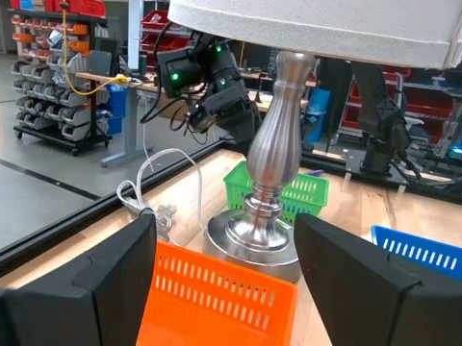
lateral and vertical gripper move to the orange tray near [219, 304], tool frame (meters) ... 0.009 right, 0.160 down
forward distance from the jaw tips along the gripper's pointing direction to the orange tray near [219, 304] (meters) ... 0.140
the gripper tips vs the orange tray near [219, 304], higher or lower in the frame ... higher
